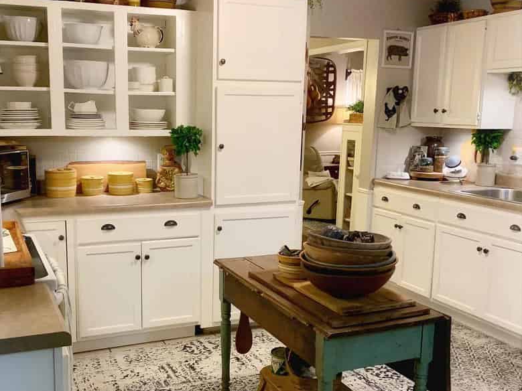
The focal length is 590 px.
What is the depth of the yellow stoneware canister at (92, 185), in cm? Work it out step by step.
Edge pixels: (80, 185), (106, 185)
True span ≈ 16.9 cm
Apparent span = 106 - 80 = 26 px
Depth = focal length × true span / apparent span = 590 × 16.9 / 26 = 383.5 cm
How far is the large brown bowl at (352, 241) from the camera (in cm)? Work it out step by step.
Edge pixels: (305, 239), (391, 242)
True span ≈ 31.1 cm
Apparent span = √((391 - 305)² + (242 - 239)²) = 86 px
Depth = focal length × true span / apparent span = 590 × 31.1 / 86 = 213.4 cm
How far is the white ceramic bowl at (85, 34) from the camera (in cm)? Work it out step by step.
Edge pixels: (62, 30), (101, 34)
True span ≈ 24.0 cm
Apparent span = √((101 - 62)² + (34 - 30)²) = 39 px
Depth = focal length × true span / apparent span = 590 × 24.0 / 39 = 363.1 cm
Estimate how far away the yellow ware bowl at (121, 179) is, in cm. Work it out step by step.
Edge pixels: (107, 179), (135, 178)
True span ≈ 18.6 cm
Apparent span = √((135 - 107)² + (179 - 178)²) = 28 px
Depth = focal length × true span / apparent span = 590 × 18.6 / 28 = 391.9 cm
